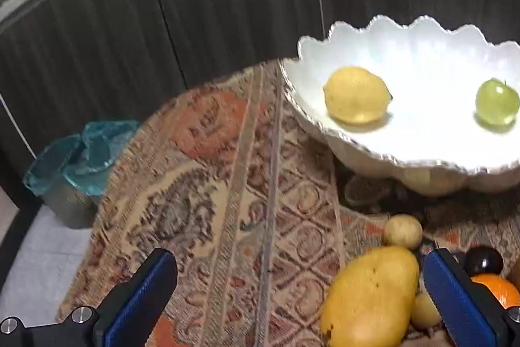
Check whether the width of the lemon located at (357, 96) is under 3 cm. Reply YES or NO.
NO
